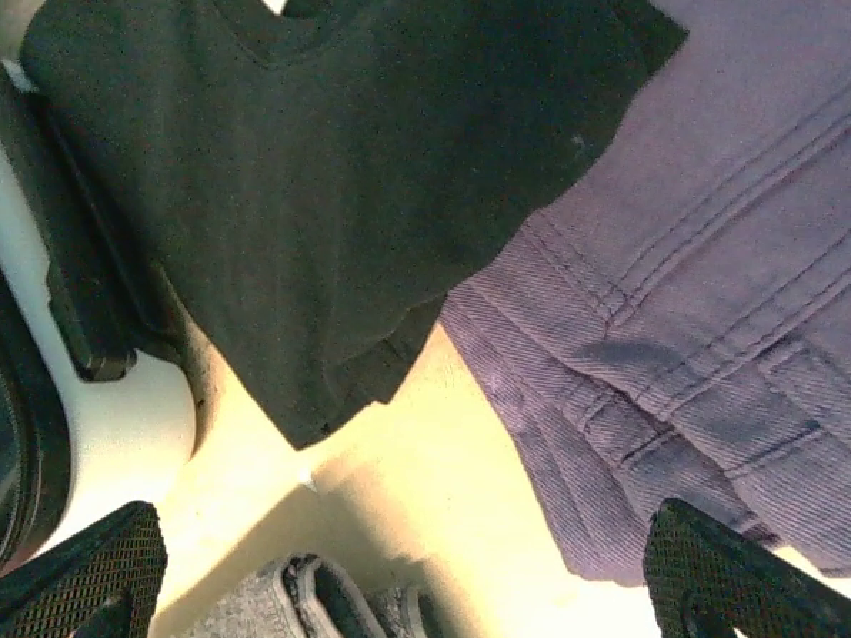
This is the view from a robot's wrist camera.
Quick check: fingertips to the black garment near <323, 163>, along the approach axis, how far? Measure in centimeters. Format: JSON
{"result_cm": 15.4}

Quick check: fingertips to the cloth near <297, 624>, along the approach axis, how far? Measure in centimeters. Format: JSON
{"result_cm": 6.7}

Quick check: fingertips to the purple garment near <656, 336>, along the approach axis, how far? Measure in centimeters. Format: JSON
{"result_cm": 8.7}

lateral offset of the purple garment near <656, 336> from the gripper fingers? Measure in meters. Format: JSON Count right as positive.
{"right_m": 0.080}

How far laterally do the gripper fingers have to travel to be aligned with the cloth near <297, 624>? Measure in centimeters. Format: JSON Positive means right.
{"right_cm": -3.9}

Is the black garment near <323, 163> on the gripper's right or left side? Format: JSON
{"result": "left"}

